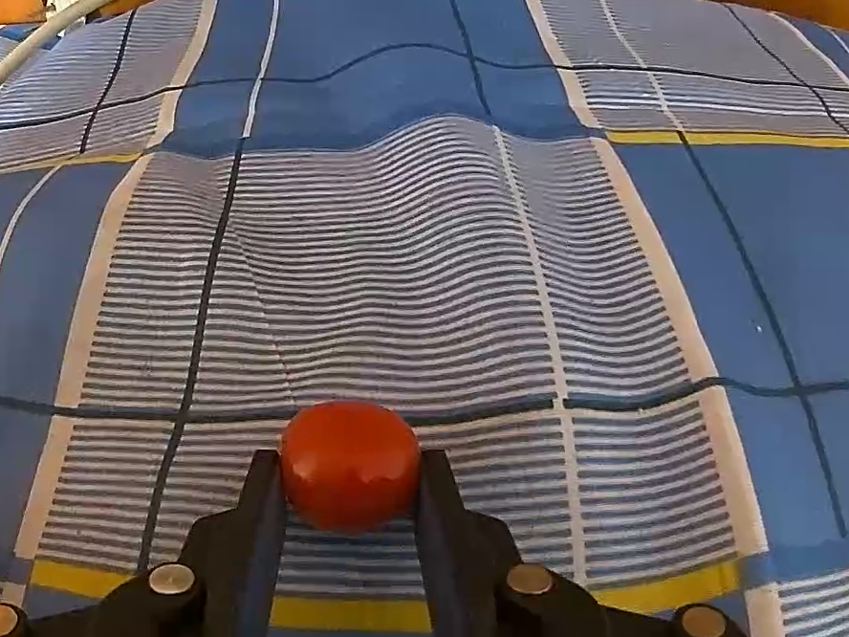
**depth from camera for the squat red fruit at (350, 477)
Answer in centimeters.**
about 11 centimeters

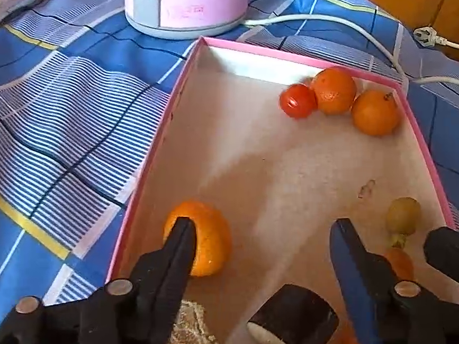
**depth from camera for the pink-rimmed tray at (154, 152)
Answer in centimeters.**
about 18 centimeters

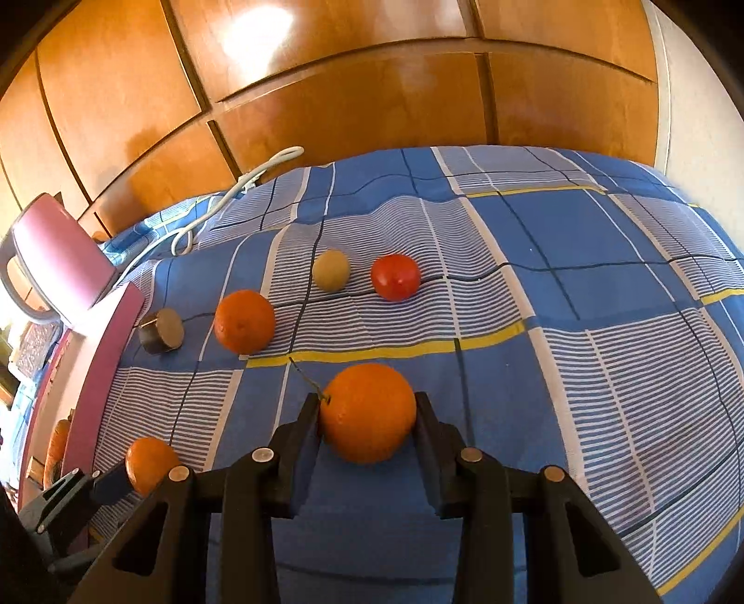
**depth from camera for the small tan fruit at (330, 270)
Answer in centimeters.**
about 18 centimeters

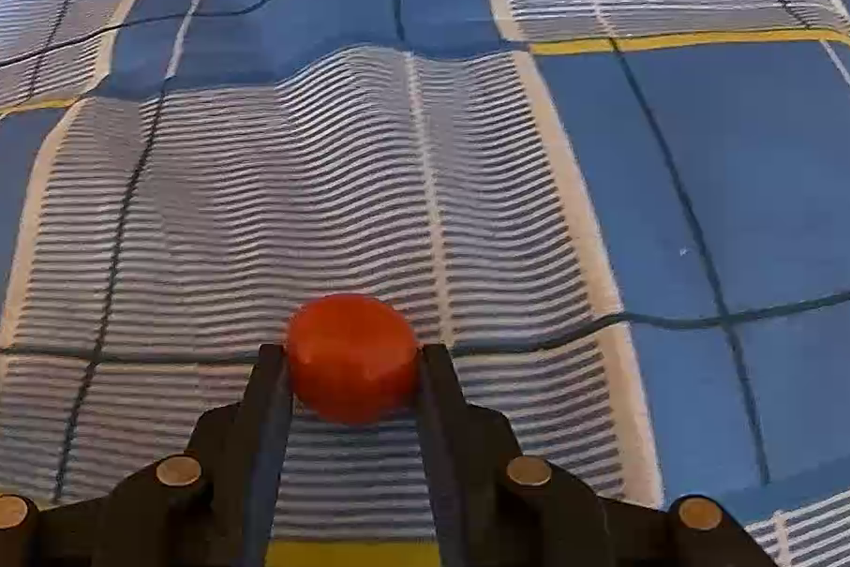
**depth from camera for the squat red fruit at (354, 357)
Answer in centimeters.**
about 11 centimeters

